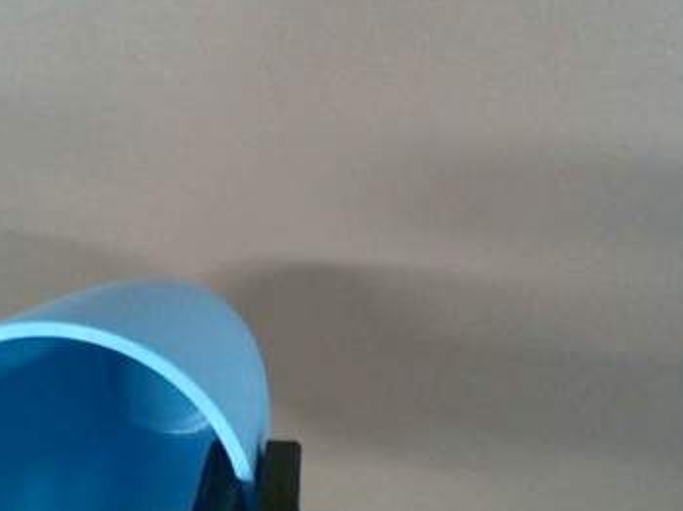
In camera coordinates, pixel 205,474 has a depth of 14 cm.
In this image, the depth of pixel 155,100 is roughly 27 cm.
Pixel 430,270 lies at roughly 29 cm from the camera.
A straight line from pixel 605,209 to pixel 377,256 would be 9 cm long.
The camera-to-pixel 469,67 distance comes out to 27 cm.
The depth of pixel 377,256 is 29 cm.
